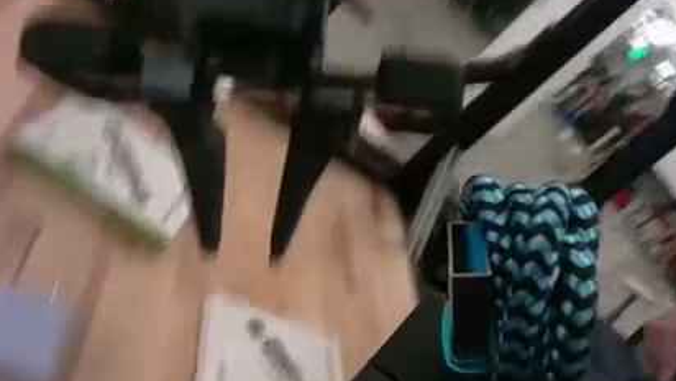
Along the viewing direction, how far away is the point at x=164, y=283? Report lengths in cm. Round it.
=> 39 cm or so.
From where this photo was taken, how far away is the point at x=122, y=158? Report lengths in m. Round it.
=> The camera is 0.42 m from the point at x=122, y=158.
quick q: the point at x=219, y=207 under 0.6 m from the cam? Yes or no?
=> Yes.
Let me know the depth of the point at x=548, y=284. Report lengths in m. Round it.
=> Its depth is about 0.06 m.
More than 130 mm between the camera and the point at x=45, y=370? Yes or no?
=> Yes.
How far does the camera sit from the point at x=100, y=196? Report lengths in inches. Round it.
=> It's about 15 in away.
